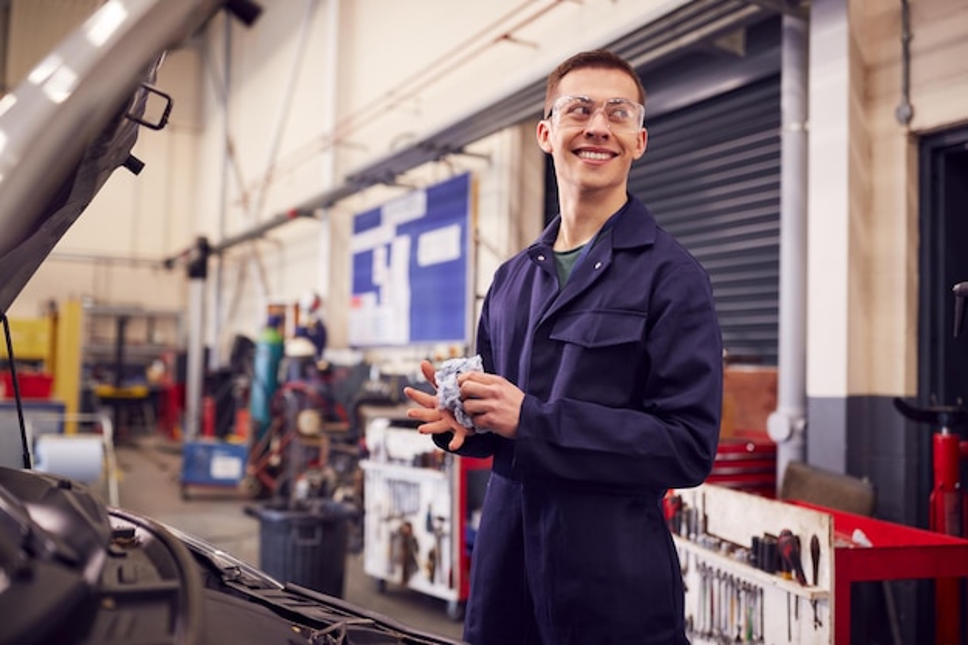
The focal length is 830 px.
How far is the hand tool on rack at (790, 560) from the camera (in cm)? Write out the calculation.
Endpoints: (788, 529), (797, 581)
Physical size ~ 15.0 cm
Size in the image = sqrt((797 - 788)**2 + (581 - 529)**2) = 53 px
Depth = focal length * physical size / size in the image = 830 * 15.0 / 53 = 234.9 cm
